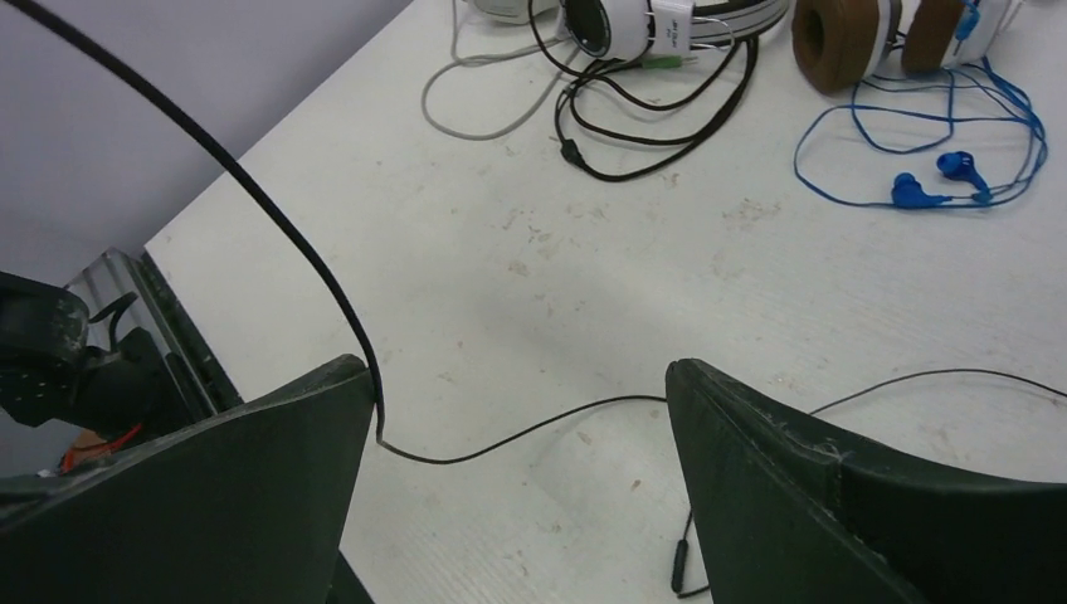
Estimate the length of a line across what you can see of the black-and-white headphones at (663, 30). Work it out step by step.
True span ≈ 17.1 cm
Endpoints: (564, 30), (765, 30)
Span in pixels = 765 - 564 = 201 px
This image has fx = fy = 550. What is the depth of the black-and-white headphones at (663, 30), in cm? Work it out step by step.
Distance = focal length * true span / span in pixels = 550 * 17.1 / 201 = 46.8 cm
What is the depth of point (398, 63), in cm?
66.8
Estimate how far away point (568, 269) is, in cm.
40.8
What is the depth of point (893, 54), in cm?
40.1
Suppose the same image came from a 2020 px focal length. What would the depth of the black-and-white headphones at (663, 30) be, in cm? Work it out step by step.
Distance = focal length * true span / span in pixels = 2020 * 17.1 / 201 = 171.9 cm
